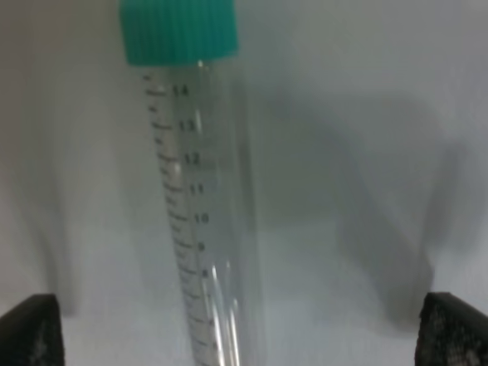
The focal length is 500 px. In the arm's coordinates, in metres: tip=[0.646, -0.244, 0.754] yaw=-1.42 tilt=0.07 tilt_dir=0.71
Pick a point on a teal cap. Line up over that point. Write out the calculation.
Teal cap: at (178, 31)
Where the gripper would land: (234, 310)
Gap right in the image ≈ -0.012 m
Gap up in the image ≈ 0.067 m
Image right, in the arm's axes = (cos(yaw), sin(yaw)) = (cos(-1.42), sin(-1.42)) = (0.150, -0.989)
Image up, in the arm's axes = (-sin(yaw), cos(yaw)) = (0.989, 0.150)
Move = gap right · image right + gap up · image up = -0.012 · (0.150, -0.989) + 0.067 · (0.989, 0.150) = (0.064, 0.022) m
New position = tip + move = (0.646, -0.244) + (0.064, 0.022) = (0.710, -0.222) m
Distance to move = √(0.064² + 0.022²) = 0.068 m
Already lined up (within 0.02 m)? 0.068 ≥ 0.02, so no
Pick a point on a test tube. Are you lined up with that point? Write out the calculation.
Test tube: at (207, 250)
Where the gripper would land: (234, 310)
Gap right in the image ≈ -0.007 m
Gap up in the image ≈ 0.017 m
Image right, in the arm's axes = (cos(yaw), sin(yaw)) = (cos(-1.42), sin(-1.42)) = (0.150, -0.989)
Image up, in the arm's axes = (-sin(yaw), cos(yaw)) = (0.989, 0.150)
Move = gap right · image right + gap up · image up = -0.007 · (0.150, -0.989) + 0.017 · (0.989, 0.150) = (0.016, 0.009) m
New position = tip + move = (0.646, -0.244) + (0.016, 0.009) = (0.662, -0.235) m
Distance to move = √(0.016² + 0.009²) = 0.018 m
Lined up (within 0.02 m)? 0.018 < 0.02, so yes
